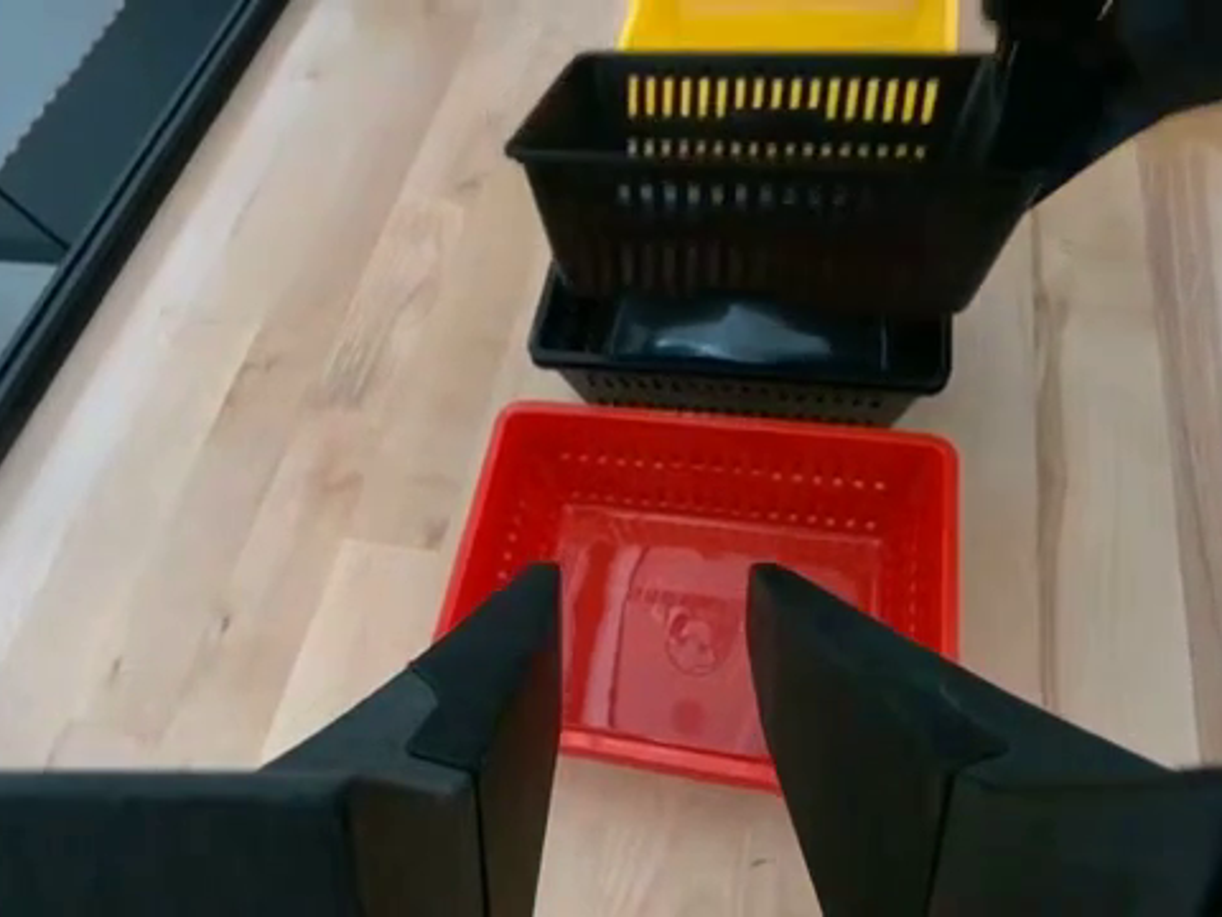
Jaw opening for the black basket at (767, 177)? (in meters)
0.086

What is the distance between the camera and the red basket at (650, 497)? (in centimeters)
31.6

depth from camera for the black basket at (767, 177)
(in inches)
10.1

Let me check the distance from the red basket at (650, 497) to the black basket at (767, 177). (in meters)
0.122

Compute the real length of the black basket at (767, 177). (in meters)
0.156

